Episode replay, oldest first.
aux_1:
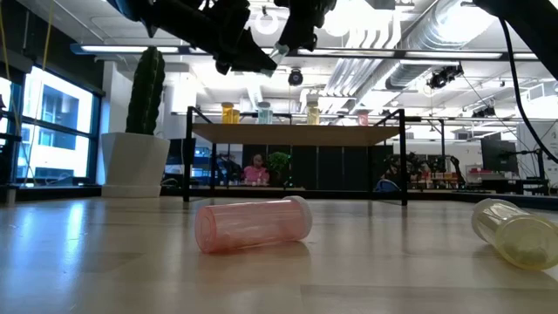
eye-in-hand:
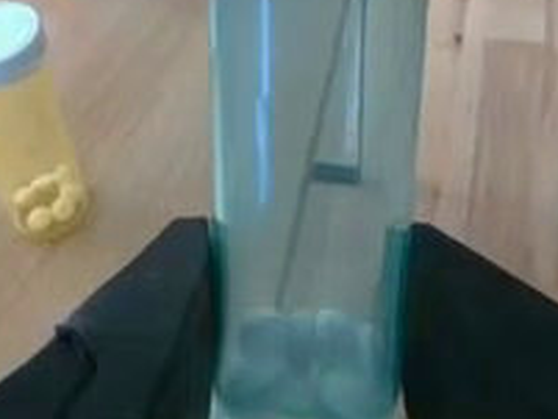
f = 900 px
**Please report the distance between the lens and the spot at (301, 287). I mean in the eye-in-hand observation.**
Close to 9.5 centimetres.

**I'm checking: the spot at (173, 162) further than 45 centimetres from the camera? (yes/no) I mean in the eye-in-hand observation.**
no

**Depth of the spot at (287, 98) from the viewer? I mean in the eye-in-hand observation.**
Looks like 8.9 centimetres.

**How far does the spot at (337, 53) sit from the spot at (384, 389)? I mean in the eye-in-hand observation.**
The distance is about 3.6 centimetres.

